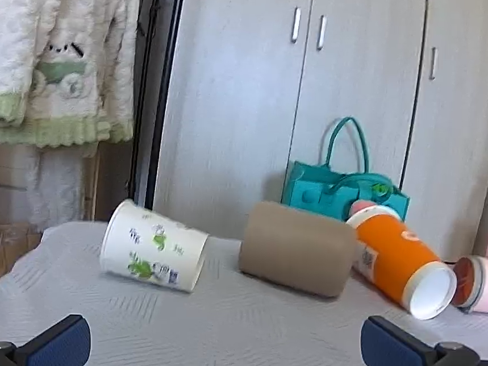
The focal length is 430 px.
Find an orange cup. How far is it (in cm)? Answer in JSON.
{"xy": [393, 257], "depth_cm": 40.3}
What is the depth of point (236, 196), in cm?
111.8
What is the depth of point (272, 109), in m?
1.069
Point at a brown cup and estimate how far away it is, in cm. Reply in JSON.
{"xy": [299, 250], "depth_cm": 38.4}
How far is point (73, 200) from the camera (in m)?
1.074
